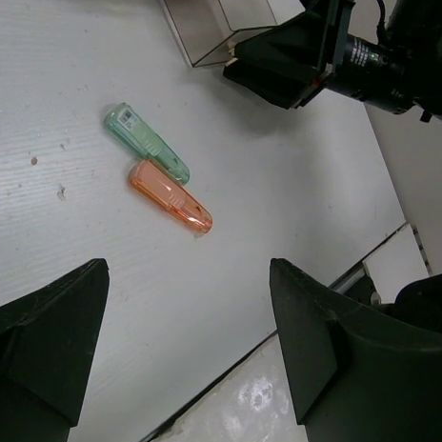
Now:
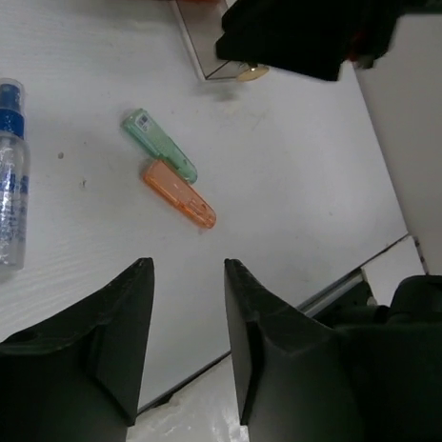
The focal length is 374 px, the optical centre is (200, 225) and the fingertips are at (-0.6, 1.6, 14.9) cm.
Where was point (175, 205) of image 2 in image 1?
[167, 209]
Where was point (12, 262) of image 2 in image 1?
out of view
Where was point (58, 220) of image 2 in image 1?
[34, 236]
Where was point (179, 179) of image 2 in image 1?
[170, 180]
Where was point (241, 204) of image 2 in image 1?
[237, 203]
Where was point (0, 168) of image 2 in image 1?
out of view
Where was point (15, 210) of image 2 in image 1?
out of view
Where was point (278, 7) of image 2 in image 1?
out of view
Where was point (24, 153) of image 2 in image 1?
out of view
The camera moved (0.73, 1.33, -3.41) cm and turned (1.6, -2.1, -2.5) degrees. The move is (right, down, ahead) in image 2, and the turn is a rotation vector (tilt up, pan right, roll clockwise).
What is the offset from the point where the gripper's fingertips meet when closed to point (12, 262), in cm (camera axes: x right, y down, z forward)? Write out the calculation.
Same point in image 1: out of view, so can't triangulate
Estimated depth ≈ 23.1 cm
Right of the camera = (x − centre x) × depth / focal length = (12 − 200) × 23.1 / 374 = -11.6 cm
Down from the camera = (y − centre y) × depth / focal length = (262 − 225) × 23.1 / 374 = 2.3 cm
From the fingertips = (right, down, depth) − fingertips = (-11.6, 2.3, 23.1) − (-0.6, 1.6, 14.9) = (-11.0, 0.7, 8.2) cm
Would the fingertips close on that exact spot? no
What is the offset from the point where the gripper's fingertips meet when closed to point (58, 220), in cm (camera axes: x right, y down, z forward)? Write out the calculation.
Same point in image 1: (34, 236)
Lens distortion: small
Corrected for the turn = (34, 236) rotated by (-1.6, 2.1, 2.5) degrees = (49, 239)
Disparity in y = 239 − 220 = 19 px
Pixels from centre = 239 − 225 = 14 px
Depth = (focal length × move down − pixels from centre × move ahead) / disparity = (374 × 1.33 − 14 × (-3.41)) / 19 = (497.42 − (-47.74)) / 19 = 545.16 / 19 = 28.7 cm
Right of the camera = (x − centre x) × depth / focal length = (58 − 200) × 28.7 / 374 = -10.9 cm
Down from the camera = (y − centre y) × depth / focal length = (220 − 225) × 28.7 / 374 = -0.4 cm
From the fingertips = (right, down, depth) − fingertips = (-10.9, -0.4, 28.7) − (-0.6, 1.6, 14.9) = (-10.3, -2.0, 13.8) cm
Would the fingertips close on that exact spot? no
